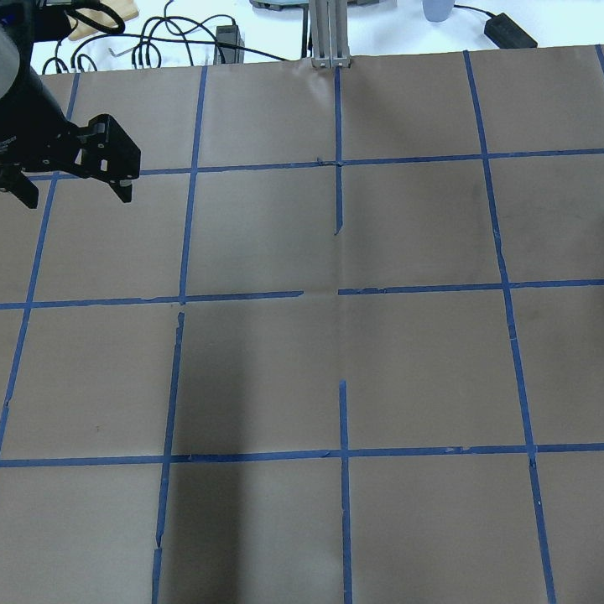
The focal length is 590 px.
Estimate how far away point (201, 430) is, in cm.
80.8
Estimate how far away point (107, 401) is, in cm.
83.4
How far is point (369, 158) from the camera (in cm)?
98.4
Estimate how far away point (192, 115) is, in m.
1.042
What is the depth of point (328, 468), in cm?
77.7
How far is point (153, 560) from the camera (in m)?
0.744
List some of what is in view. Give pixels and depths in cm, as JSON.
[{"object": "black power adapter", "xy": [501, 29], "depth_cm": 116.4}, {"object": "blue cup on desk", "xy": [437, 11], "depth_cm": 119.1}, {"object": "aluminium frame post", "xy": [330, 23], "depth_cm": 97.7}]
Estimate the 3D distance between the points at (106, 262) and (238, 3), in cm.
69.0
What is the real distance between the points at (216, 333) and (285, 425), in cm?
17.5
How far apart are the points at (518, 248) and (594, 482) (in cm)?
34.9
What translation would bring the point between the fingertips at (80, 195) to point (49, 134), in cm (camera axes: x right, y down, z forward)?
2.8, -2.4, -12.0
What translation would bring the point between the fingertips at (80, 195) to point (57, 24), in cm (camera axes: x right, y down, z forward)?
3.0, -11.1, -11.3
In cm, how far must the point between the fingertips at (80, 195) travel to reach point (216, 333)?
34.7
